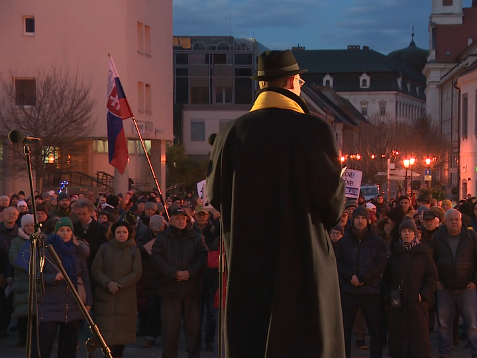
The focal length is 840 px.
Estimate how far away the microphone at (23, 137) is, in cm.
514.8
